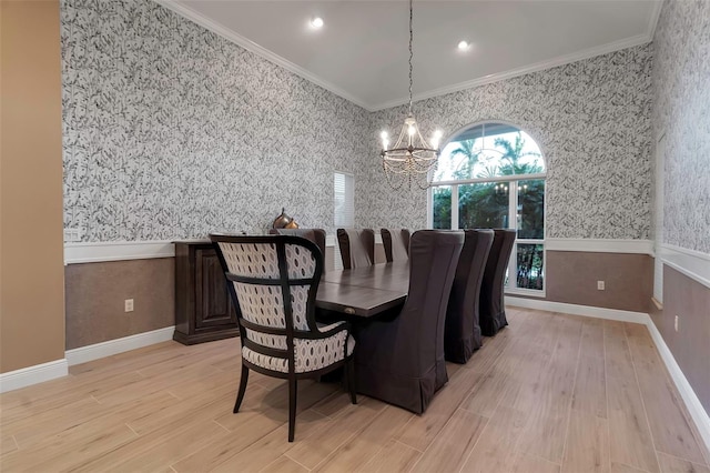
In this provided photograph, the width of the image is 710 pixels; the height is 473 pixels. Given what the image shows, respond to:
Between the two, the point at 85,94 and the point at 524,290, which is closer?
the point at 85,94

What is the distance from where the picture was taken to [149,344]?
9.91ft

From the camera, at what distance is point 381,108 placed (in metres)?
5.88

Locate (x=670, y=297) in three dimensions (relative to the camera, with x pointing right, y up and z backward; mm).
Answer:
(2531, -485, -2592)

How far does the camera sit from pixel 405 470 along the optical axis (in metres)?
1.44

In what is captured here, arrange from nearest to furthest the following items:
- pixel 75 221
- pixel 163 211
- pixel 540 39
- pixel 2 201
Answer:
pixel 2 201 < pixel 75 221 < pixel 163 211 < pixel 540 39

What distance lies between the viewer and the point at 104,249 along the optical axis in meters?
2.73

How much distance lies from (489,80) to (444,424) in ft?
15.4

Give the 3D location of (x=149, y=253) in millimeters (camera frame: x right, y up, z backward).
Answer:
(-1919, -160, -3014)

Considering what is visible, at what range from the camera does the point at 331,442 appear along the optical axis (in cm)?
163

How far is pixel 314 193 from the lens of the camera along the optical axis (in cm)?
489

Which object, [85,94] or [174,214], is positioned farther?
[174,214]

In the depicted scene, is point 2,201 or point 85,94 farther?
point 85,94

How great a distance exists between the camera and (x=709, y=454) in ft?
5.12

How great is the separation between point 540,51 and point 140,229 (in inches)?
196

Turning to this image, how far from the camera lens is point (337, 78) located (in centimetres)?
486

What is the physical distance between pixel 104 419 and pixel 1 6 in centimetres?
267

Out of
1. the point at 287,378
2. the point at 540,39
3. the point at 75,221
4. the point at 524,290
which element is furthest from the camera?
the point at 524,290

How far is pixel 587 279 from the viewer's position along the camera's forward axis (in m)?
4.06

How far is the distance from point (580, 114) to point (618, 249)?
1730 millimetres

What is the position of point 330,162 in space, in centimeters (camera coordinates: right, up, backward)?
(-40, 119, -520)

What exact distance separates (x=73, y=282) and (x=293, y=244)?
228 cm

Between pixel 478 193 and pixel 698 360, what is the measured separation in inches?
134
